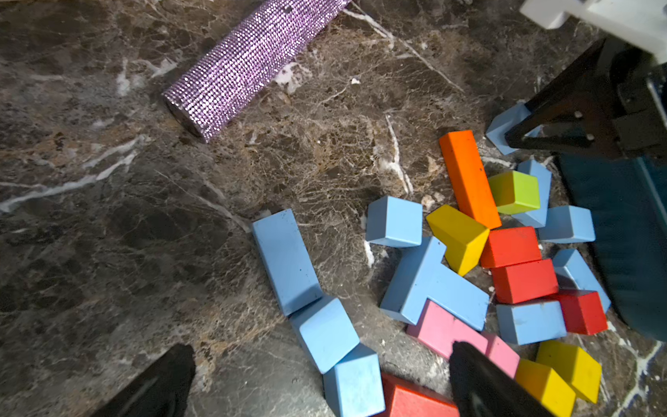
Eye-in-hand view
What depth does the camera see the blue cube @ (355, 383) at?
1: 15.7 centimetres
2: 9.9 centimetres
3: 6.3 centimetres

1

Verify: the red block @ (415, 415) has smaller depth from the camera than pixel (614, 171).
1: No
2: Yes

2

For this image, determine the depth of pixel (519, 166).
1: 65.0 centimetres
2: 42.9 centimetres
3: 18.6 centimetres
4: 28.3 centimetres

4

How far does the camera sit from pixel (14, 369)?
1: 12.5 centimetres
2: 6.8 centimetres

1

